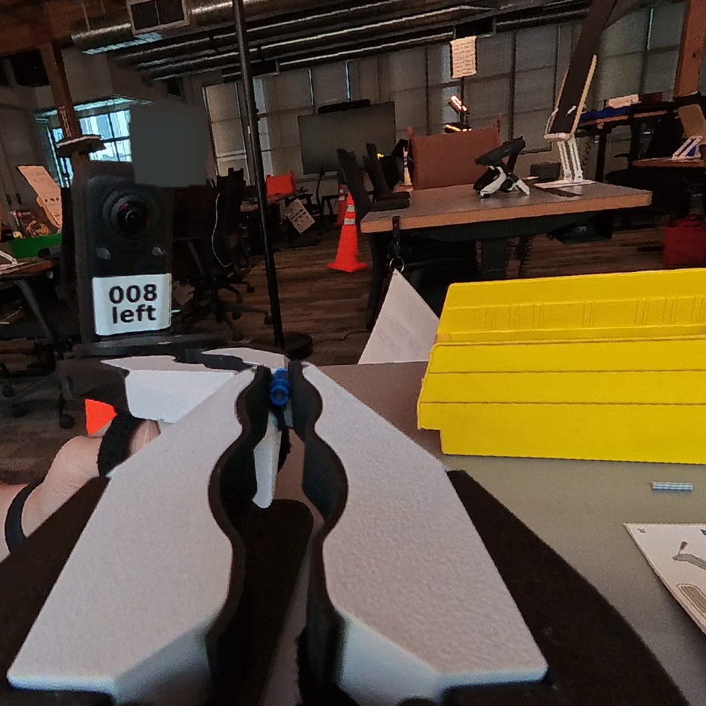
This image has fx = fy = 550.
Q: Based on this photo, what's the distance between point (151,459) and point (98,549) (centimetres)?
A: Close to 2.1 centimetres.
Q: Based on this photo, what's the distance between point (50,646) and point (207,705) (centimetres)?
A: Close to 20.4 centimetres.
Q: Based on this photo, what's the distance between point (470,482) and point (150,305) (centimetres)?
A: Close to 22.3 centimetres.
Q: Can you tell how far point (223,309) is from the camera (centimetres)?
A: Its depth is about 402.7 centimetres.
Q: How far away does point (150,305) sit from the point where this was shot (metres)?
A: Roughly 0.274 metres.
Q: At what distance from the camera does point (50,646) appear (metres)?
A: Looks like 0.059 metres.
